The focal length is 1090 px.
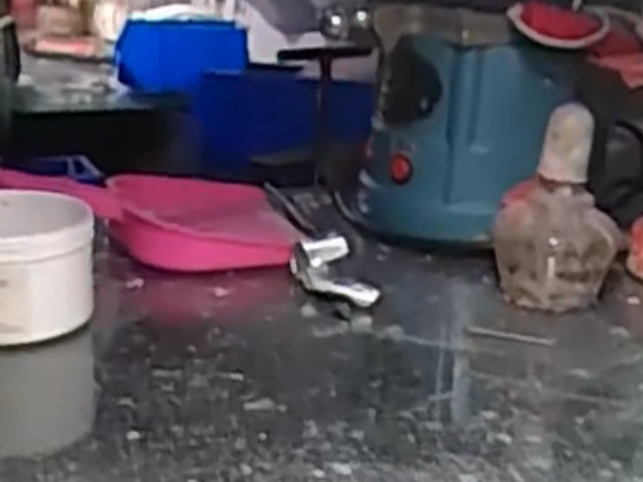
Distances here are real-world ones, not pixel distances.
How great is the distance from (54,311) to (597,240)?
0.317 m

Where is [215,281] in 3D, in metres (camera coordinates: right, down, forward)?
(-0.066, 0.026, 0.683)

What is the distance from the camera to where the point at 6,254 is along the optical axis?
1.790 ft

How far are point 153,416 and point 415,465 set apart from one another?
0.123 m

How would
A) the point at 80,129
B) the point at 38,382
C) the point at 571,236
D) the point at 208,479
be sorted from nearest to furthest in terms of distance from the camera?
the point at 208,479, the point at 38,382, the point at 571,236, the point at 80,129

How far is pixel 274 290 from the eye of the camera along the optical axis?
0.680 metres

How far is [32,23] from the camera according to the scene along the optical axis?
77.03 inches

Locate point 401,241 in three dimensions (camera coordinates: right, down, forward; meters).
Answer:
(0.056, 0.001, 0.769)

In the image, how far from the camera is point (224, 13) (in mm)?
1560

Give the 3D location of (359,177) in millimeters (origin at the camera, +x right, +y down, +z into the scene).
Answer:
(29, -48, 827)

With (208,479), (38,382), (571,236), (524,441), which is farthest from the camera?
(571,236)

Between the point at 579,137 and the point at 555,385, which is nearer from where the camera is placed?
the point at 555,385

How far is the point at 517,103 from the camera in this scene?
70.4 cm

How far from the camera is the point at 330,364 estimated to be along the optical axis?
0.577m

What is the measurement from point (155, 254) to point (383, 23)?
21.2 cm

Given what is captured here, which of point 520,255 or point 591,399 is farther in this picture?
point 520,255

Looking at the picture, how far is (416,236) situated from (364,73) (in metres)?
0.320

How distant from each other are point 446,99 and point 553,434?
28.8 centimetres

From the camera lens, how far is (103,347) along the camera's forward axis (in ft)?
1.888

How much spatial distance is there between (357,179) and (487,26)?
0.606ft

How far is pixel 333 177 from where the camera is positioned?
90.5cm

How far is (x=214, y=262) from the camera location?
70.9 cm

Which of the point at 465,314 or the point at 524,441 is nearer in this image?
the point at 524,441
